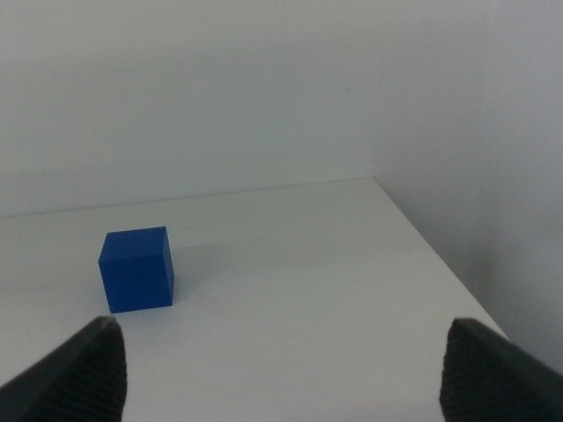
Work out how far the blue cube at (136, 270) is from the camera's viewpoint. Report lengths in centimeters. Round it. 43 centimeters
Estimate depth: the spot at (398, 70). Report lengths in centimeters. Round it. 64 centimeters
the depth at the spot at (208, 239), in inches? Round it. 22 inches
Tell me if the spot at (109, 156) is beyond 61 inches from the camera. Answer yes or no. no
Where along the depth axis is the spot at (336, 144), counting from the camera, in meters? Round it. 0.66 meters
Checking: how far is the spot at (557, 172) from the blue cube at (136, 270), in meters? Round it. 0.42 meters
